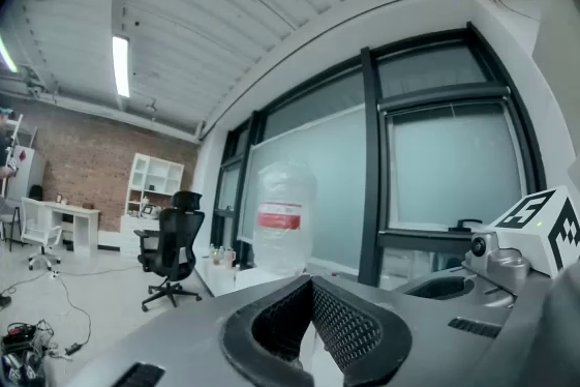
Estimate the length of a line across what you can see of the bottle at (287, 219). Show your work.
Physical size ≈ 24.4 cm
Edge pixels: (255, 217), (313, 222)
Size in the image = sqrt((313 - 255)^2 + (222 - 217)^2) = 58 px
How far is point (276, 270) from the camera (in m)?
0.60
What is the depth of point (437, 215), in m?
0.68
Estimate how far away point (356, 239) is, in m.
0.98
